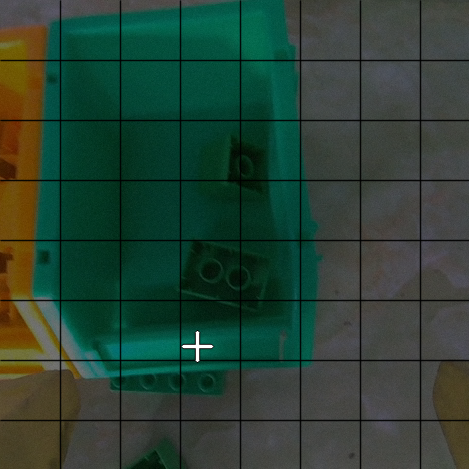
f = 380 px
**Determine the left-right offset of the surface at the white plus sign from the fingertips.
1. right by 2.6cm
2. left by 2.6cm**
2. left by 2.6cm

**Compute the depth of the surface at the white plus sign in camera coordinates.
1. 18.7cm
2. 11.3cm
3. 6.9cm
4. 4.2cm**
1. 18.7cm

